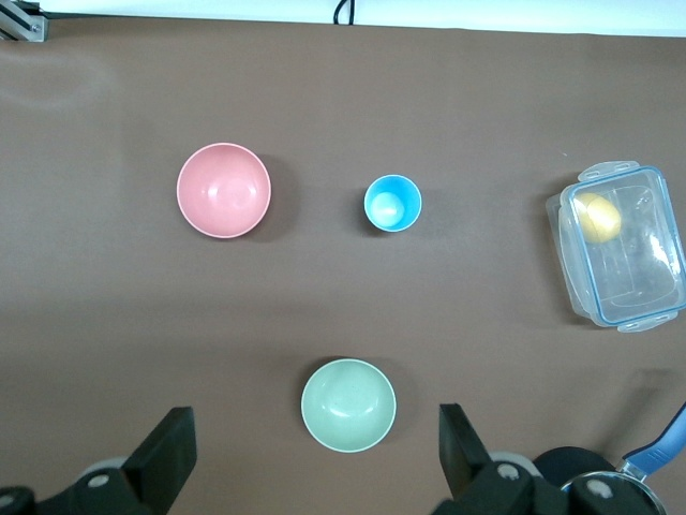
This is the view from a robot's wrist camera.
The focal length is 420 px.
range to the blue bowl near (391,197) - 62.2 centimeters
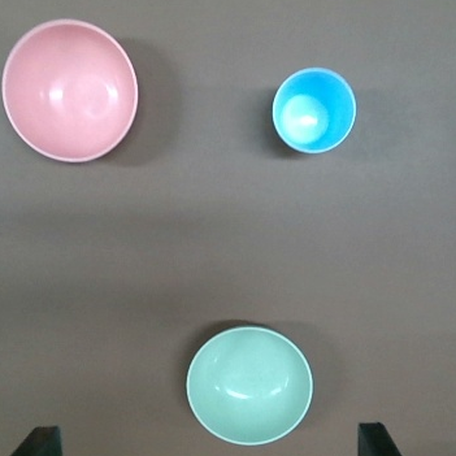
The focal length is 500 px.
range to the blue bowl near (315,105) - 52.9 centimeters
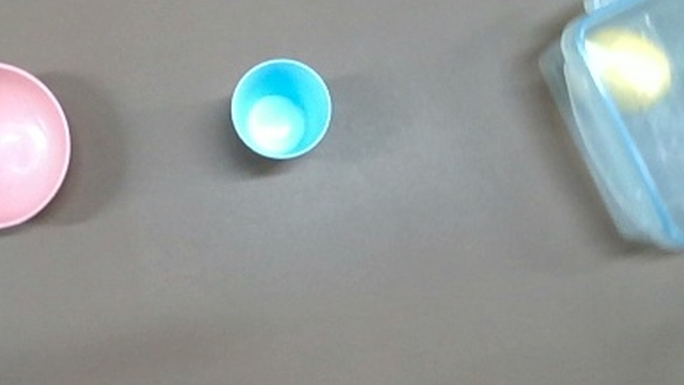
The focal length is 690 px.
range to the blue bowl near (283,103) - 59.2 centimeters
